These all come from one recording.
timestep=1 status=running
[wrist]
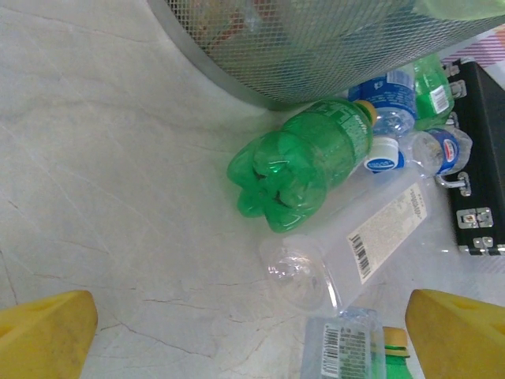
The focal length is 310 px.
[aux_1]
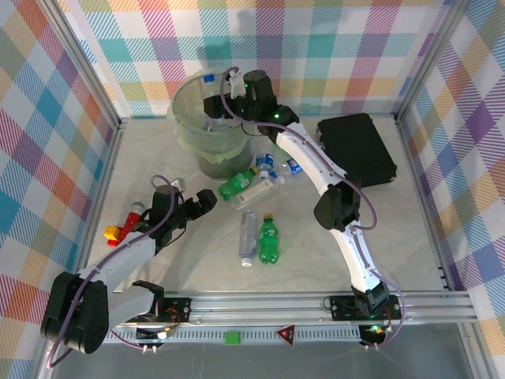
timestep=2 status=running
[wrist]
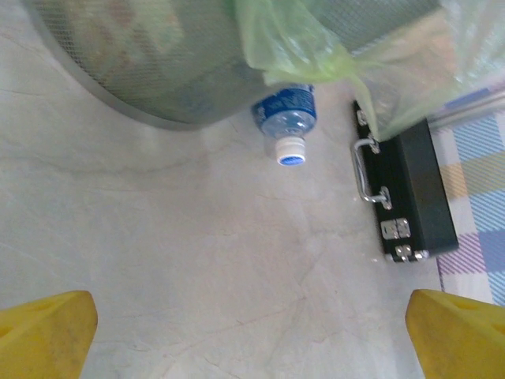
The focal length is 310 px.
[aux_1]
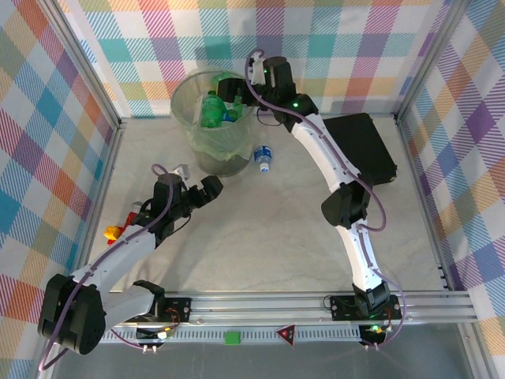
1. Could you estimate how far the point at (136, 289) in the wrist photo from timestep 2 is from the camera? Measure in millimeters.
Roughly 220 millimeters
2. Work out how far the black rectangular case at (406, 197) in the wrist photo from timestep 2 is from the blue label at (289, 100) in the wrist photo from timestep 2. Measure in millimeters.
Roughly 274 millimeters
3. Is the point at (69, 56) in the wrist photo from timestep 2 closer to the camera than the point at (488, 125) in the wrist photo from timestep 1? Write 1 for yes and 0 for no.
1
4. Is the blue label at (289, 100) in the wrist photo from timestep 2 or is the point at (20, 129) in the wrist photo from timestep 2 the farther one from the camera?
The blue label at (289, 100) in the wrist photo from timestep 2
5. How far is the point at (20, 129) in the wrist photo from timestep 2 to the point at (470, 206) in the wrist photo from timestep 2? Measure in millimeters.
Roughly 844 millimeters
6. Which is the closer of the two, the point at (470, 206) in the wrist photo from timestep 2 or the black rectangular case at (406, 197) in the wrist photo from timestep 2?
The black rectangular case at (406, 197) in the wrist photo from timestep 2
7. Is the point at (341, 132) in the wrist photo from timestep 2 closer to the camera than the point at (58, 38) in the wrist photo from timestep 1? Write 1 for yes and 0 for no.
0
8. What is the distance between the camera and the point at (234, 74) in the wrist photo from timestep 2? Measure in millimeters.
Roughly 175 millimeters
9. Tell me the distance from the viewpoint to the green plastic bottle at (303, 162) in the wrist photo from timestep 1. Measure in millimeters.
Roughly 185 millimeters
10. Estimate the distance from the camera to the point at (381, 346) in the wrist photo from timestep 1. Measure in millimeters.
Roughly 205 millimeters
